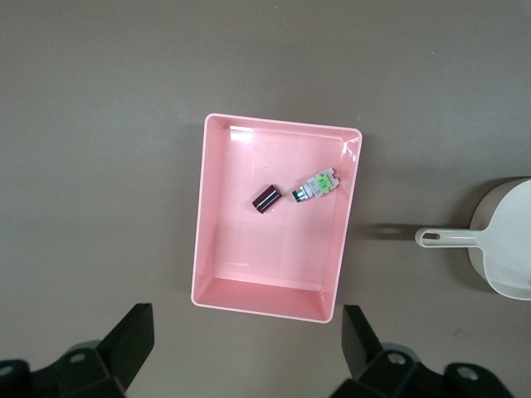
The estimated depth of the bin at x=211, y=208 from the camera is 57.6 centimeters.
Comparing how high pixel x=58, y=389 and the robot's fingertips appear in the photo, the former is lower.
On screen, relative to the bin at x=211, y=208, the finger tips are lower.
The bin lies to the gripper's left.
